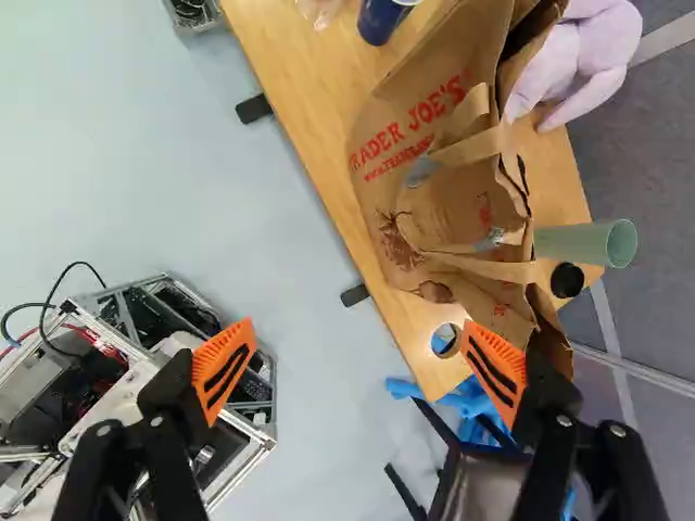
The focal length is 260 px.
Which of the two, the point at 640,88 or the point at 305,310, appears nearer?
the point at 640,88

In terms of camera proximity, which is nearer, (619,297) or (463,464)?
(619,297)

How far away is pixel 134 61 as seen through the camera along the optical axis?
88.9 centimetres

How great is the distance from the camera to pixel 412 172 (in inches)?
12.45

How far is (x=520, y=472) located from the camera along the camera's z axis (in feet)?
3.391

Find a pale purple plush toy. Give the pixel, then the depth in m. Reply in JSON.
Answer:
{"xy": [586, 54], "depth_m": 0.433}

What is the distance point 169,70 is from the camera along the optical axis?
36.37 inches

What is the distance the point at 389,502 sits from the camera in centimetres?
141.0

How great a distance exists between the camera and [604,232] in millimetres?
448

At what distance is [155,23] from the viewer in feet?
2.932

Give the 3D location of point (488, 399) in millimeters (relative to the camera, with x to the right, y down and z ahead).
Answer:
(545, 542, 1076)

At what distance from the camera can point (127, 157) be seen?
918 millimetres

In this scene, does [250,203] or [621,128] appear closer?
[621,128]

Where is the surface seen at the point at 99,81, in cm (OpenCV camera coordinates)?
(-90.8, -66.4, 86.6)

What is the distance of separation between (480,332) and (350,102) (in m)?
0.452

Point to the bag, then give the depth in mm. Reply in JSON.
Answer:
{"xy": [433, 163], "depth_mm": 285}

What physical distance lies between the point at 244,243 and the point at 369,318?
65.4 centimetres

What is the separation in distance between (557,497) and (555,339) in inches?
8.05

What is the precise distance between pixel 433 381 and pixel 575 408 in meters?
0.502
